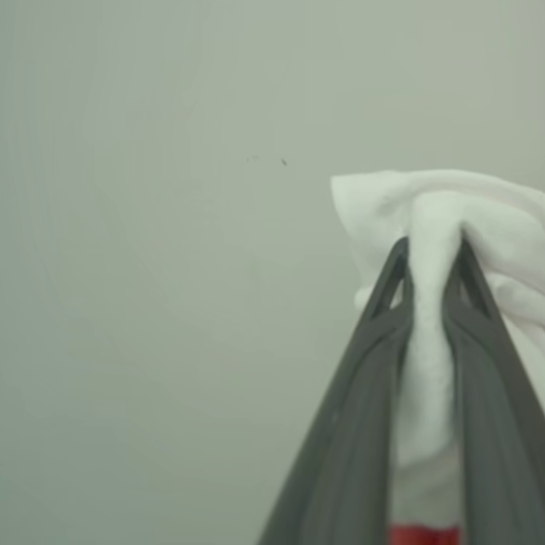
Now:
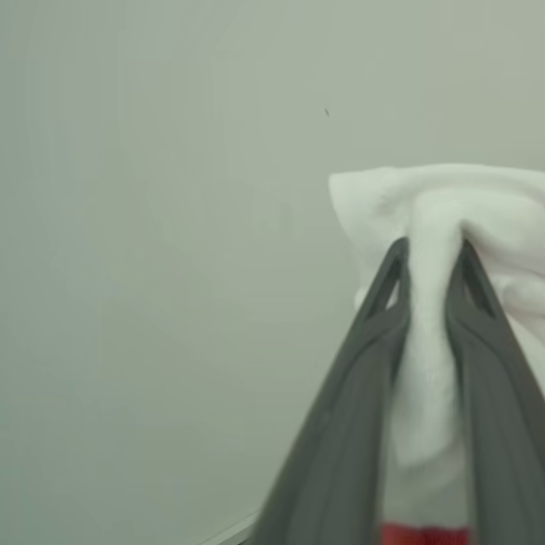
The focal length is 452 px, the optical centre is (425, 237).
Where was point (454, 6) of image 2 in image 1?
[404, 36]
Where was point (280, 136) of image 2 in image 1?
[238, 186]
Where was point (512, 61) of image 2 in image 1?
[468, 85]
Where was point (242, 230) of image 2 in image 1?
[208, 288]
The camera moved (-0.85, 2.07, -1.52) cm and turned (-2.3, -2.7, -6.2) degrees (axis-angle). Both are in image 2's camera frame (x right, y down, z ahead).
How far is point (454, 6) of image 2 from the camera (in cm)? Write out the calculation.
Match in image 1: (404, 36)
Lens distortion: small
With the camera's turn undone = (404, 36) rotated by (2.3, 2.7, 6.2) degrees = (448, 14)
Disparity in y = 14 - 6 = 8 px, too small to triangulate
Depth: about 63.4 cm
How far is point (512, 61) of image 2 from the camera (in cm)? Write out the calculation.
Match in image 1: (468, 85)
Lens distortion: small
With the camera's turn undone = (468, 85) rotated by (2.3, 2.7, 6.2) degrees = (508, 70)
Disparity in y = 70 - 61 = 9 px, too small to triangulate
Depth: about 71.7 cm
